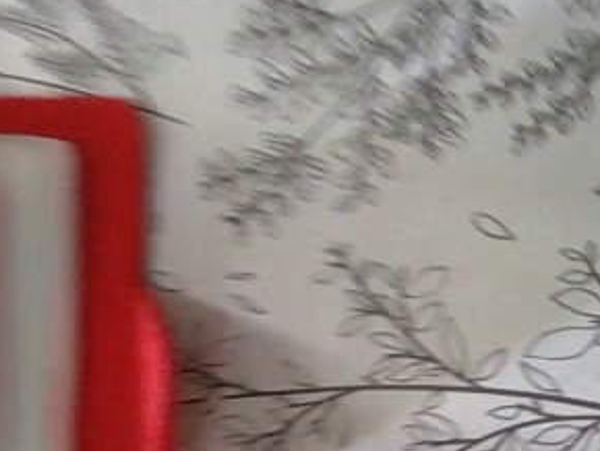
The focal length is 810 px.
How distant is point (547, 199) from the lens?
111 millimetres

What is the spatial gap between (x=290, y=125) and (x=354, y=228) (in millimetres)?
18

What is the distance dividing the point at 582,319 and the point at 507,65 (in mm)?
34

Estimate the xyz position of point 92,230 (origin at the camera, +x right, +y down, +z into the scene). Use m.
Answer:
(-0.034, 0.001, 0.131)

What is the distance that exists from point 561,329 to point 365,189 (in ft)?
0.107

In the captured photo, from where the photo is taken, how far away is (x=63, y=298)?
0.422 ft

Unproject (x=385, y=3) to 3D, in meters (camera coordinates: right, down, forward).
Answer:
(0.011, -0.030, 0.116)

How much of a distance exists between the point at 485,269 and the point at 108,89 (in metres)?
0.065

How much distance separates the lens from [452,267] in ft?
0.378

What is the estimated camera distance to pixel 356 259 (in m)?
0.119

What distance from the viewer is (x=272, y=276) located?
0.124 m

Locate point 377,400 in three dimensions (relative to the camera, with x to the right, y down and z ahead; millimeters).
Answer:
(11, 26, 119)

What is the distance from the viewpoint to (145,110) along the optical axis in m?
0.129

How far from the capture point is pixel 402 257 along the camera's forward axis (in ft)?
0.384

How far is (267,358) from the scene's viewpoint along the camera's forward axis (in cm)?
12.5

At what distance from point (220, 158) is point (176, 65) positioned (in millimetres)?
16

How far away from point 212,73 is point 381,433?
0.060 metres

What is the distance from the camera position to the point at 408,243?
0.117 m
